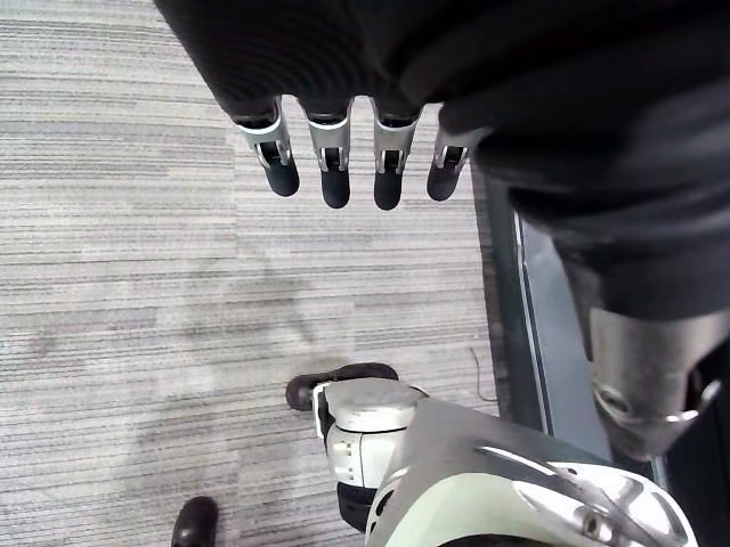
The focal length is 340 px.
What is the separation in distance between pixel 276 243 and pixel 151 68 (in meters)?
0.369

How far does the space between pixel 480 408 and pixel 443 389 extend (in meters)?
0.080

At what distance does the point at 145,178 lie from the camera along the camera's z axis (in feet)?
1.876

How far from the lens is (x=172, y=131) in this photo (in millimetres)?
592

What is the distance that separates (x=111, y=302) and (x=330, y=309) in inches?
13.16

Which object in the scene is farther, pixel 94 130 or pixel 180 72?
pixel 180 72

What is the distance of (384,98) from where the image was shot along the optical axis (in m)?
0.084

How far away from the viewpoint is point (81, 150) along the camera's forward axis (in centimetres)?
55.8

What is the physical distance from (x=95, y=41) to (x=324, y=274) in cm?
55.3

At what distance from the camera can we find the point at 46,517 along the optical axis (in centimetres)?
47.8

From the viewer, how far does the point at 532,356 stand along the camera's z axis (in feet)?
1.728

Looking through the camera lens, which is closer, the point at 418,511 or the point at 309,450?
the point at 418,511

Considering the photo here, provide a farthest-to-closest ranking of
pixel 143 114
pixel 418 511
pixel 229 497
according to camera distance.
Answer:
pixel 143 114, pixel 229 497, pixel 418 511

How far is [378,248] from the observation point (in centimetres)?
64.2

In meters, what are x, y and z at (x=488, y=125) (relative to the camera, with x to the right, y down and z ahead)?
(0.022, -0.030, 0.067)

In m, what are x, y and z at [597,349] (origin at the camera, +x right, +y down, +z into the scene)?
(0.055, 0.016, 0.086)

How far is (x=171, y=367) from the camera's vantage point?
1.775ft

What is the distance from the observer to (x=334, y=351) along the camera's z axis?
59.9 cm

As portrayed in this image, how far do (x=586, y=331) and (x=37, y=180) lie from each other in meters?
0.752

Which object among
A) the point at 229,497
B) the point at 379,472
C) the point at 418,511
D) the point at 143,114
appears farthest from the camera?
the point at 143,114

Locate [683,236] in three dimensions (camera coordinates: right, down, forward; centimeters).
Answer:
(5.2, -0.8, 5.9)

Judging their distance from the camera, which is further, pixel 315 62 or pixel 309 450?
pixel 309 450

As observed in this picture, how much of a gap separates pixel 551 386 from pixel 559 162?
21.41 inches
